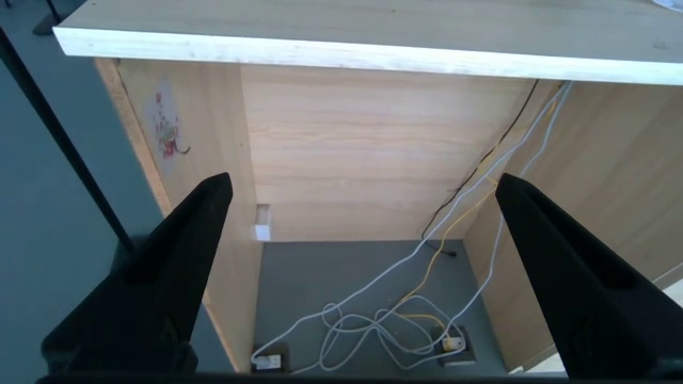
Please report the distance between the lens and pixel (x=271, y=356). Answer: 991 mm
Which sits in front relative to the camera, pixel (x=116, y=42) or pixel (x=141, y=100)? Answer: pixel (x=116, y=42)
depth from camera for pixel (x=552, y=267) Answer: 101 mm
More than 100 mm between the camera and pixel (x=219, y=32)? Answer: yes
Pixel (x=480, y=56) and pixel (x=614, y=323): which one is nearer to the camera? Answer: pixel (x=614, y=323)
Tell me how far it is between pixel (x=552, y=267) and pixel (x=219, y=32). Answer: 203 mm
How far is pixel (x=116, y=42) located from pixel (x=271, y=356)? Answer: 947 mm
